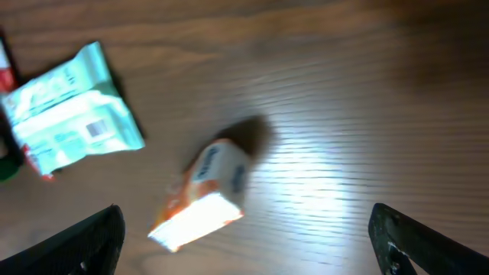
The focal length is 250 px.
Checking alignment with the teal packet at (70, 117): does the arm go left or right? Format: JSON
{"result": "left"}
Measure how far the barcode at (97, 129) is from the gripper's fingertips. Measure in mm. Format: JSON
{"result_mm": 163}
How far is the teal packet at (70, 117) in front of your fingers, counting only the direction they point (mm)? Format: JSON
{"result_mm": 116}
